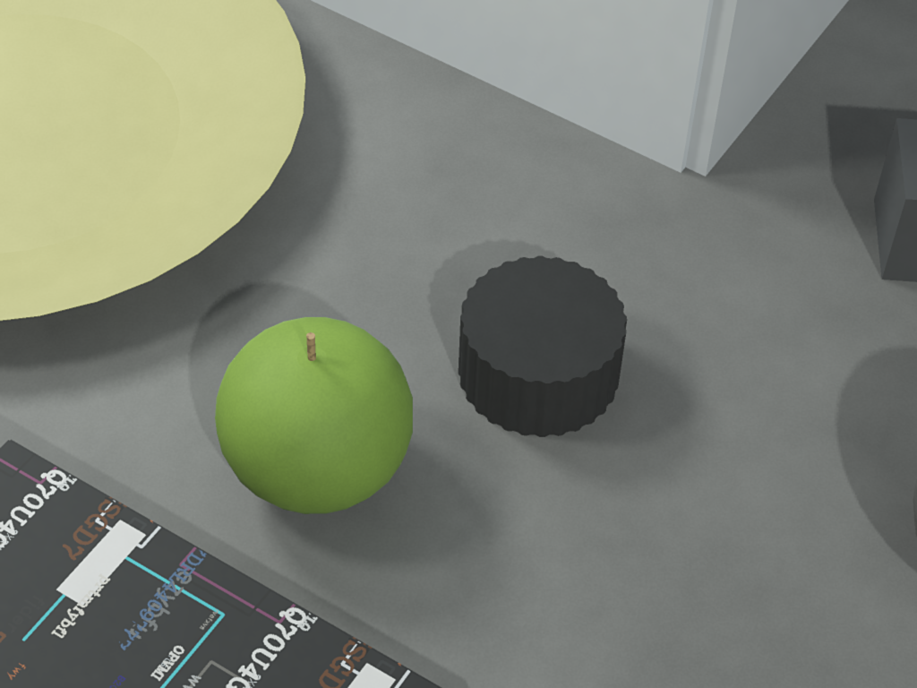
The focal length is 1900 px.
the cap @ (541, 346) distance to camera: 23.7 inches
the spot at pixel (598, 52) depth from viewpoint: 26.6 inches
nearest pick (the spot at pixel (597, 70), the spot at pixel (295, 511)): The spot at pixel (295, 511)
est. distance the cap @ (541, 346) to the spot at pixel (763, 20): 6.0 inches
